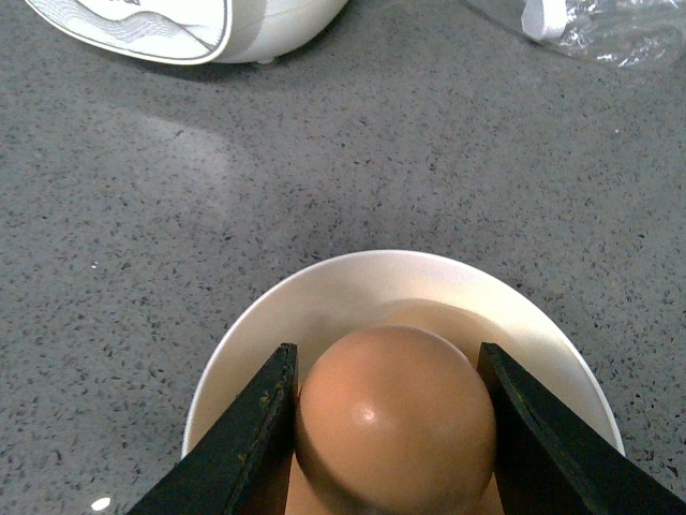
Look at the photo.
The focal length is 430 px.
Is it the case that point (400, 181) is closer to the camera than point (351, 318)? No
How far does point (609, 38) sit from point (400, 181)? About 18.4 centimetres
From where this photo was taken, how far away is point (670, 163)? About 23.8 centimetres
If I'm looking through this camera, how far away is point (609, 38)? About 27.7 centimetres
